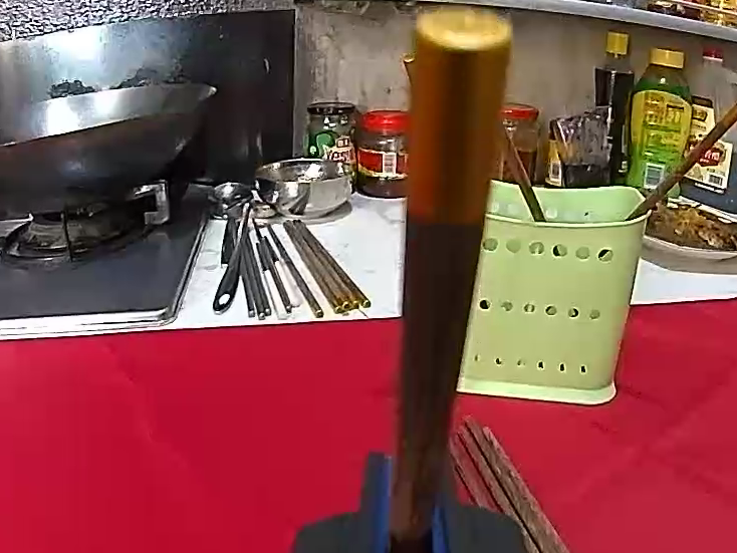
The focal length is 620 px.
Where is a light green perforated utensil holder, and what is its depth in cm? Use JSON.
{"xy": [553, 285], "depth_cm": 37.5}
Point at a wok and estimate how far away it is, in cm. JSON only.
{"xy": [79, 150], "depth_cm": 48.8}
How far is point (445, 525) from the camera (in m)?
0.097
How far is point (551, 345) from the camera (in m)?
0.396
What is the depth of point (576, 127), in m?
0.844
